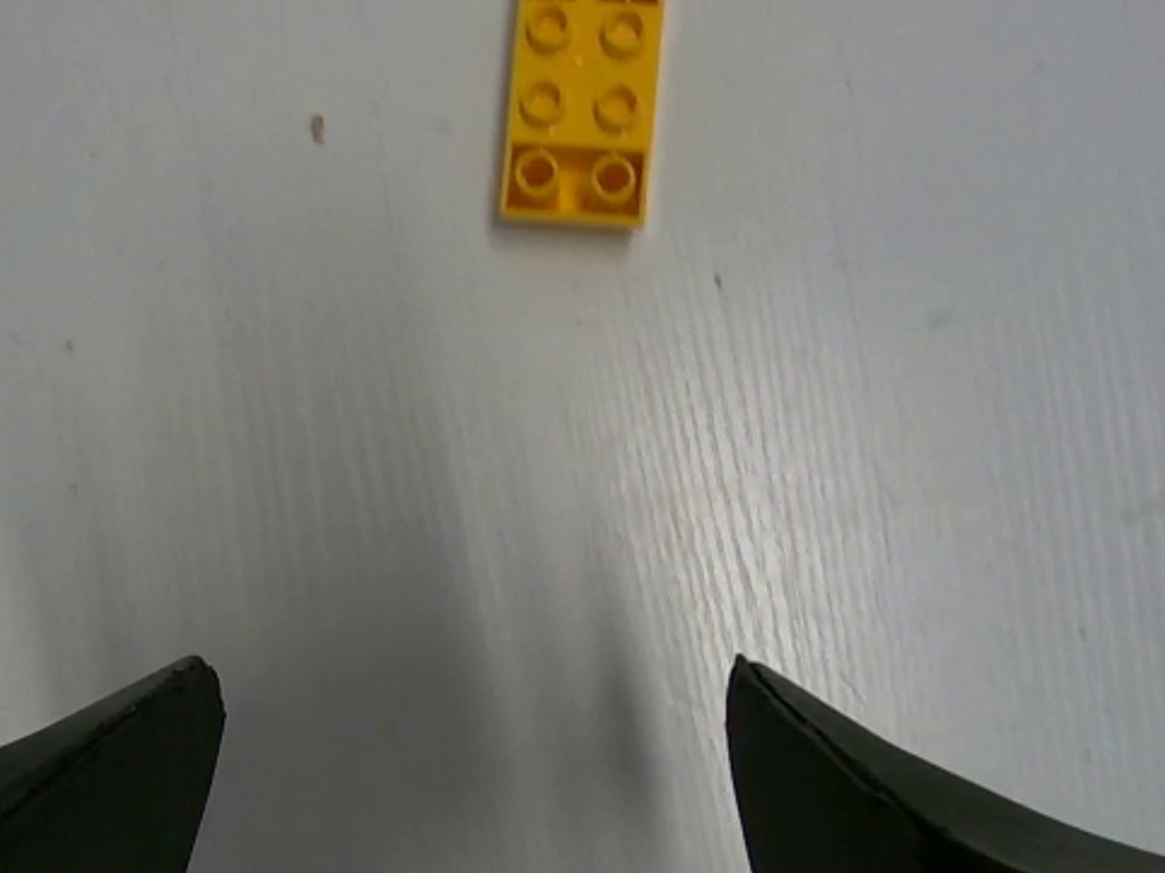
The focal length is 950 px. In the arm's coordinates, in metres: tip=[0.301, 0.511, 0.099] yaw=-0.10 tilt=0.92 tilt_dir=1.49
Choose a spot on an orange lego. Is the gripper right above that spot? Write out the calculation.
Orange lego: pixel (589, 37)
Spot straight below the gripper: (494, 655)
Offset right in the picture ≈ 0.021 m
Offset up in the picture ≈ 0.134 m
Picture right, in the arm's axes = (cos(yaw), sin(yaw)) = (cos(-0.10), sin(-0.10)) = (0.995, -0.100)
Picture up, in the arm's axes = (-sin(yaw), cos(yaw)) = (0.100, 0.995)
Move = offset right × picture right + offset up × picture up = 0.021 × (0.995, -0.100) + 0.134 × (0.100, 0.995) = (0.034, 0.131) m
New position = tip + move = (0.301, 0.511) + (0.034, 0.131) = (0.335, 0.642) m
Distance to move = √(0.034² + 0.131²) = 0.135 m
Lined up (within 0.02 m)? 0.135 ≥ 0.02, so no
